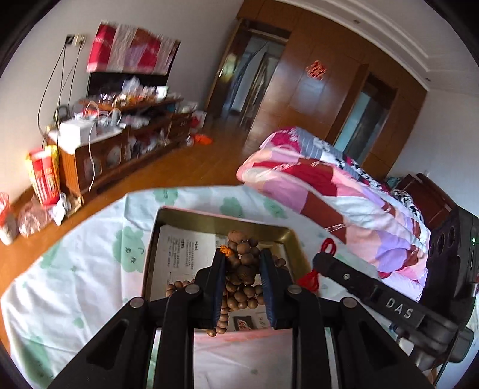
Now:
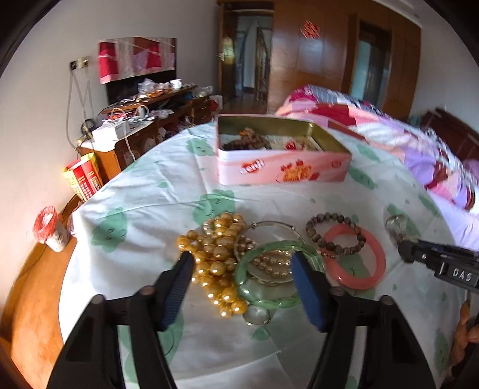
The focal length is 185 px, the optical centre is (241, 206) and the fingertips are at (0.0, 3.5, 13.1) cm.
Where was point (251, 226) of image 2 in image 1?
out of view
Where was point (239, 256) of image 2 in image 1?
out of view
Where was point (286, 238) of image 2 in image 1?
out of view
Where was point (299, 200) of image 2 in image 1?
[237, 373]
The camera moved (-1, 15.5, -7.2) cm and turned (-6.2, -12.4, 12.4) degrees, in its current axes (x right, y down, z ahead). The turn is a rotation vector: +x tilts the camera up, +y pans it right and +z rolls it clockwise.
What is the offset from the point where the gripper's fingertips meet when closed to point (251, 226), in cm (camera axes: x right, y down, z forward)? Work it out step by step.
Match in image 1: out of view, so can't triangulate
Depth by eye ~ 16.9 cm
Right of the camera = (x - centre x) * depth / focal length = (251 - 241) * 16.9 / 185 = 0.9 cm
Down from the camera = (y - centre y) * depth / focal length = (226 - 206) * 16.9 / 185 = 1.8 cm
From the fingertips = (right, down, depth) - fingertips = (0.9, 1.8, 16.9) - (0.0, 3.5, 13.1) = (0.9, -1.7, 3.8) cm
Would closing now pinch that exact spot? no
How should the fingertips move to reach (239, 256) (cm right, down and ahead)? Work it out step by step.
Match in image 1: out of view, so can't triangulate
Depth by eye ~ 13.7 cm
Right of the camera = (x - centre x) * depth / focal length = (239 - 241) * 13.7 / 185 = -0.1 cm
Down from the camera = (y - centre y) * depth / focal length = (256 - 206) * 13.7 / 185 = 3.7 cm
From the fingertips = (right, down, depth) - fingertips = (-0.1, 3.7, 13.7) - (0.0, 3.5, 13.1) = (-0.1, 0.2, 0.6) cm
Would closing now pinch that exact spot? maybe
